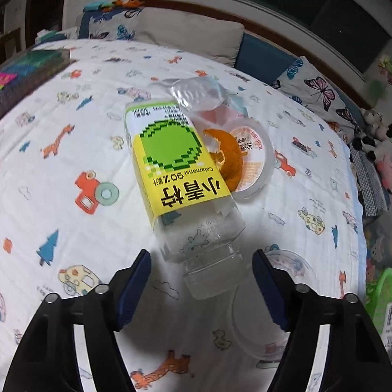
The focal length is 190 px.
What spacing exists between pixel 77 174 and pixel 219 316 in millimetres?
169

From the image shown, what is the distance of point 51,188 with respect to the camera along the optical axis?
0.130 m

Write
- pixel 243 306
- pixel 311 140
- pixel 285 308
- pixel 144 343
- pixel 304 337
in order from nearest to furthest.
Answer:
pixel 304 337, pixel 285 308, pixel 144 343, pixel 243 306, pixel 311 140

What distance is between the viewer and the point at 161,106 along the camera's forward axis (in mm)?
143

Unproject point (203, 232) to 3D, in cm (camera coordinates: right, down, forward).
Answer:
(0.5, 2.2, 11.2)

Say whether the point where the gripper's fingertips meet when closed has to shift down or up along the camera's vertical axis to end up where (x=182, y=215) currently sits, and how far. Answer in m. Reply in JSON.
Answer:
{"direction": "up", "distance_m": 0.030}

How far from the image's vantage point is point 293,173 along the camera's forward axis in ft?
0.714

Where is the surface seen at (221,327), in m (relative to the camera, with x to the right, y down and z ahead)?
(0.019, 0.098, 0.114)

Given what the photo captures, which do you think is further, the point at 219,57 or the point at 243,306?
the point at 219,57

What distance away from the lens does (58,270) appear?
102mm

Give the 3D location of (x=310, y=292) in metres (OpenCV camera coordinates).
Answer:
(0.053, 0.044, 0.066)

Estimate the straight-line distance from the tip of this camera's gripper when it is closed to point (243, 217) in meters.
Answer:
0.059

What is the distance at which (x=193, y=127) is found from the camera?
0.459ft

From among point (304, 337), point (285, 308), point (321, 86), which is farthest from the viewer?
point (321, 86)

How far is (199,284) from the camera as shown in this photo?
0.396 ft

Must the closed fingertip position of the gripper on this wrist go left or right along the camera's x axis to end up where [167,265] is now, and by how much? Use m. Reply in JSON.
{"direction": "left", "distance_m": 0.024}

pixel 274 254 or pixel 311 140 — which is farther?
pixel 311 140

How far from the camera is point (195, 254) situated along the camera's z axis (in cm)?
11.7

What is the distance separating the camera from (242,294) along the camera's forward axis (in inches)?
5.13

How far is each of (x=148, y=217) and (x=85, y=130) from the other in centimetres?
12.8

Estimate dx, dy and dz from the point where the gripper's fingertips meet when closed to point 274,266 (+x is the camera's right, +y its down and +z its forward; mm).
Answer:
(69, 22, 21)

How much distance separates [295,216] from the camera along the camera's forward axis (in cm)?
18.5

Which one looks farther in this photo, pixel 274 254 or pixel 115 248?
pixel 274 254

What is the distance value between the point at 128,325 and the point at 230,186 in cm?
12.7

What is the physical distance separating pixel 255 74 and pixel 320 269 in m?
1.078

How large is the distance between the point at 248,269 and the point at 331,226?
147 millimetres

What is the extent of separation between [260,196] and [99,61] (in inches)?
14.57
